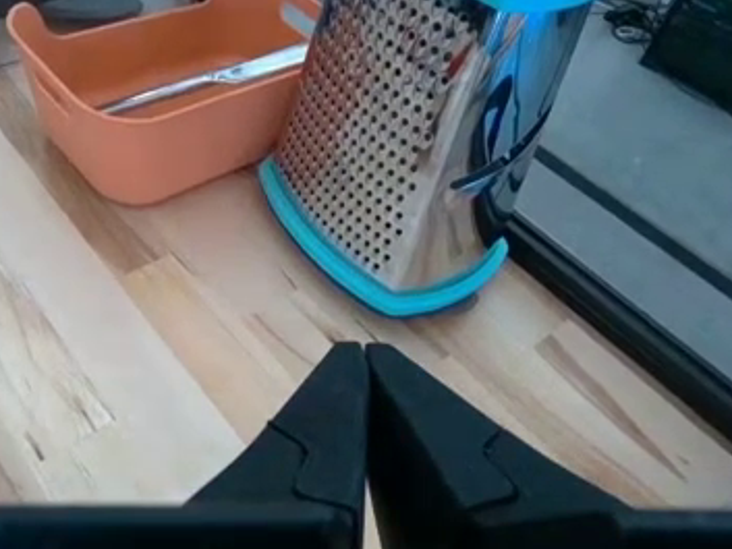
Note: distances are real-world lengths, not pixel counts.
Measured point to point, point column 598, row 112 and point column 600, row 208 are 54cm apart.
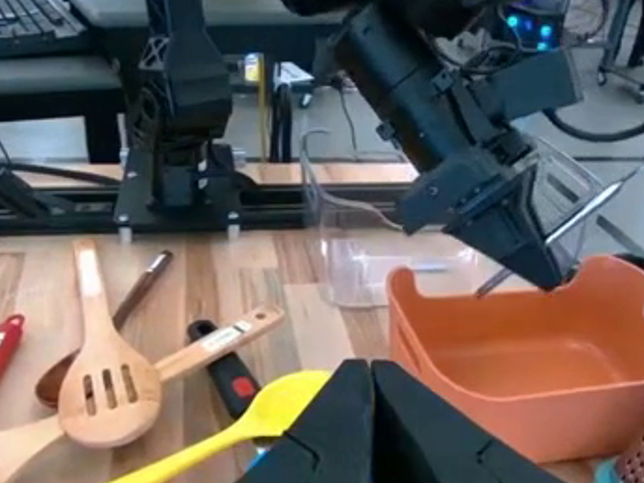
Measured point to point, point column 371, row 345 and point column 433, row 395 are 41cm apart.
